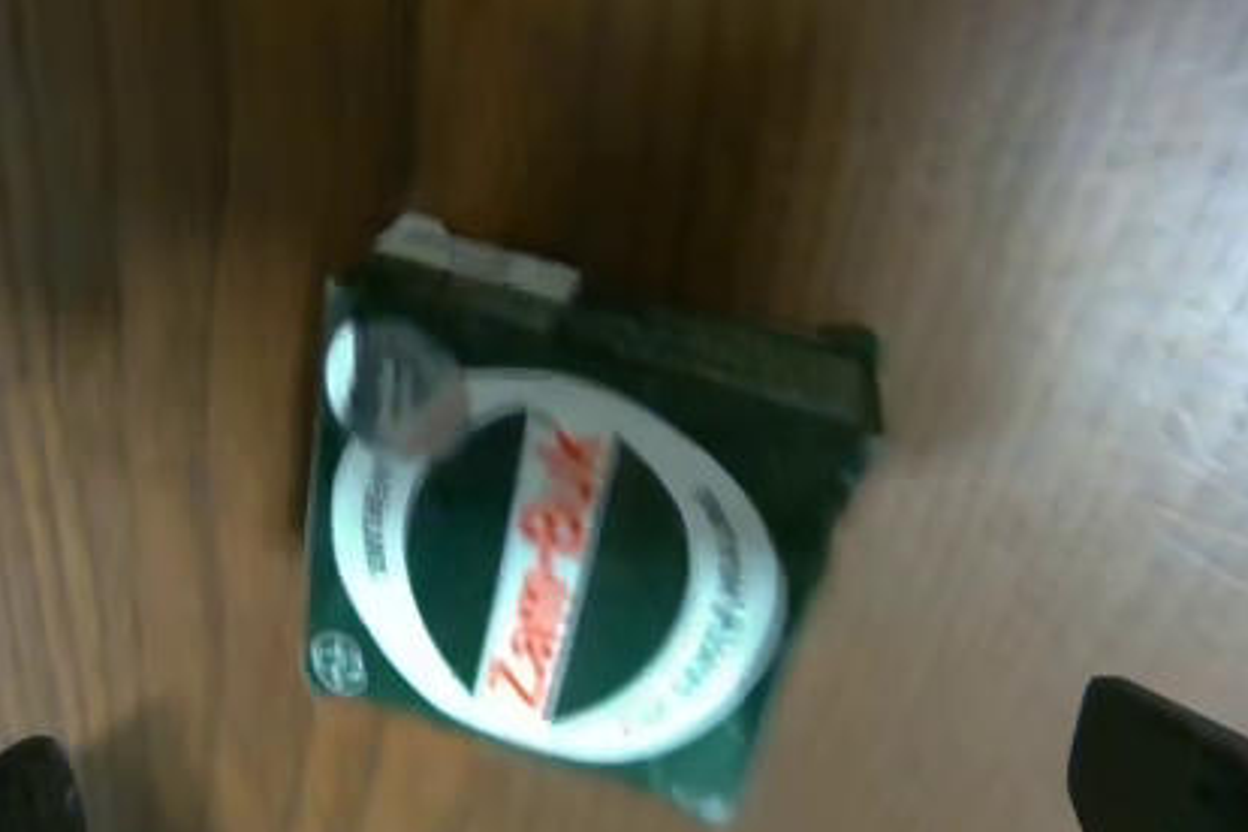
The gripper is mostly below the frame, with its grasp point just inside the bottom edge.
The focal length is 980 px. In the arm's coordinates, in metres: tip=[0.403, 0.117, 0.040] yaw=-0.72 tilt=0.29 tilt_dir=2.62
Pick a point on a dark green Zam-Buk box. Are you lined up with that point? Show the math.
Dark green Zam-Buk box: pixel (589, 468)
Where the gripper would land: (607, 624)
Offset right in the picture ≈ -0.003 m
Offset up in the picture ≈ 0.020 m
Picture right, in the arm's axes = (cos(yaw), sin(yaw)) = (cos(-0.72), sin(-0.72)) = (0.752, -0.659)
Picture up, in the arm's axes = (-sin(yaw), cos(yaw)) = (0.659, 0.752)
Move = offset right * picture right + offset up * picture up = -0.003 * (0.752, -0.659) + 0.020 * (0.659, 0.752) = (0.011, 0.017) m
Target = tip + move = (0.403, 0.117) + (0.011, 0.017) = (0.414, 0.134) m
Length of the move = sqrt(0.011^2 + 0.017^2) = 0.02025 m
Lined up (within 0.02 m)? 0.02025 >= 0.02, so no
